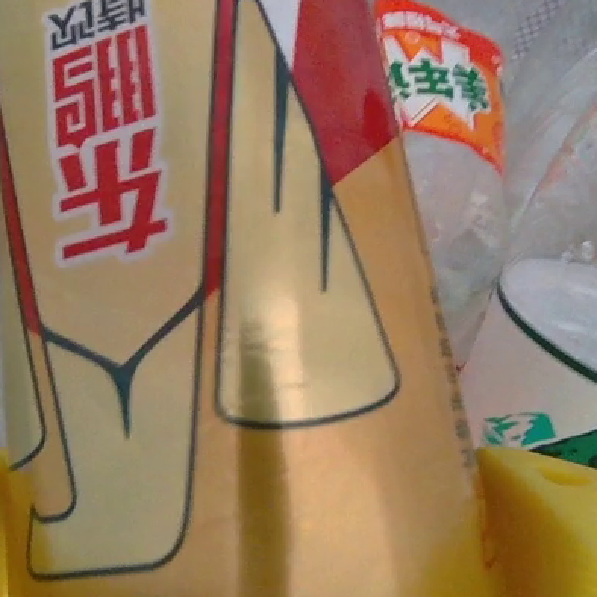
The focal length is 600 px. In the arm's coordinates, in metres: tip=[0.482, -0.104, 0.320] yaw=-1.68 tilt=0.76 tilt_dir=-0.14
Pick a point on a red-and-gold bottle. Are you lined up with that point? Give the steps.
Red-and-gold bottle: pixel (220, 270)
Where the gripper would land if it went straight down: (246, 480)
Gap right in the picture ~ -0.004 m
Gap up in the picture ~ 0.026 m
Picture right, in the arm's axes = (cos(yaw), sin(yaw)) = (cos(-1.68), sin(-1.68)) = (-0.109, -0.994)
Picture up, in the arm's axes = (-sin(yaw), cos(yaw)) = (0.994, -0.109)
Move = gap right * picture right + gap up * picture up = -0.004 * (-0.109, -0.994) + 0.026 * (0.994, -0.109) = (0.026, 0.001) m
New position = tip + move = (0.482, -0.104) + (0.026, 0.001) = (0.508, -0.103) m
Length of the move = sqrt(0.026**2 + 0.001**2) = 0.026 m
Lined up (within 0.02 m)? 0.026 >= 0.02, so no
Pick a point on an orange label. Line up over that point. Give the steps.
Orange label: pixel (440, 87)
Where the gripper would land if it went straight down: (246, 480)
Gap right in the picture ~ 0.046 m
Gap up in the picture ~ 0.084 m
Picture right, in the arm's axes = (cos(yaw), sin(yaw)) = (cos(-1.68), sin(-1.68)) = (-0.109, -0.994)
Picture up, in the arm's axes = (-sin(yaw), cos(yaw)) = (0.994, -0.109)
Move = gap right * picture right + gap up * picture up = 0.046 * (-0.109, -0.994) + 0.084 * (0.994, -0.109) = (0.078, -0.055) m
New position = tip + move = (0.482, -0.104) + (0.078, -0.055) = (0.560, -0.159) m
Length of the move = sqrt(0.078**2 + (-0.055)**2) = 0.095 m
Lined up to begin with (within 0.02 m)? 0.095 >= 0.02, so no
